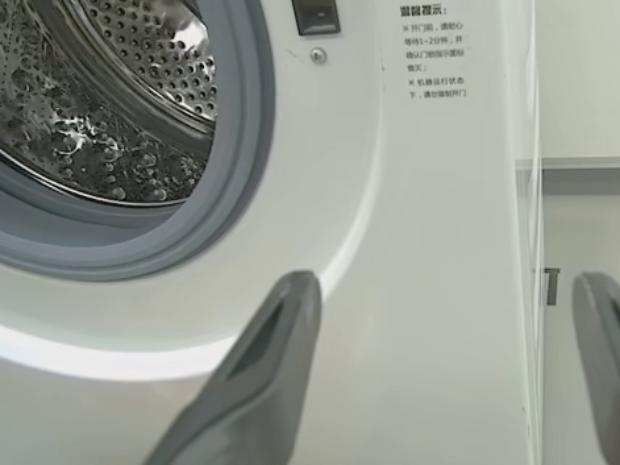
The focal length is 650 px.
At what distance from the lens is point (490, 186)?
32.1 centimetres

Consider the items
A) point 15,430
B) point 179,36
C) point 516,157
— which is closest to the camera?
point 516,157

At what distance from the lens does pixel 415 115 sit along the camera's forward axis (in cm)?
31.4

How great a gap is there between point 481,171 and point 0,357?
1.237ft

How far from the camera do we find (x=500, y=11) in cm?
28.1

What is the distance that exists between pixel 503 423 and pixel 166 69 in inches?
22.43

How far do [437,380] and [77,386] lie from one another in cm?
26.8

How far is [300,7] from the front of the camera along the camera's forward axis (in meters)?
0.323

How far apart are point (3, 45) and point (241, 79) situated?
446 mm

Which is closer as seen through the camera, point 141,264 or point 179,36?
point 141,264

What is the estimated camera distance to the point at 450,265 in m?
0.351

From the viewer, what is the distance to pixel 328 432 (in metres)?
0.454

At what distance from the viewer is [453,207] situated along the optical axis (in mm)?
332

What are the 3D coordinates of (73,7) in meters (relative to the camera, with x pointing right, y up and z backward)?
(-0.255, 0.245, -0.777)

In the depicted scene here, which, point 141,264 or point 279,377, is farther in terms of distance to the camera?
point 141,264

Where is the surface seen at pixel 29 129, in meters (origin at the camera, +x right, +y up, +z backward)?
(-0.261, 0.095, -0.669)

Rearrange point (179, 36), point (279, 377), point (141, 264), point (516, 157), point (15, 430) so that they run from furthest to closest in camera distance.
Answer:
1. point (179, 36)
2. point (15, 430)
3. point (141, 264)
4. point (516, 157)
5. point (279, 377)

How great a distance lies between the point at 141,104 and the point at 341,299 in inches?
19.69

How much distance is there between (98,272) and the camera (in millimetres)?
450

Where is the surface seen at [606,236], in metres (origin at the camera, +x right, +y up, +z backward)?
(0.427, -0.004, -0.882)

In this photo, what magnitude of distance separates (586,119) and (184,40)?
1.804 feet

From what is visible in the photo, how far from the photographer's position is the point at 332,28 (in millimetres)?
323

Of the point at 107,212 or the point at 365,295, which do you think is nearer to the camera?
the point at 365,295
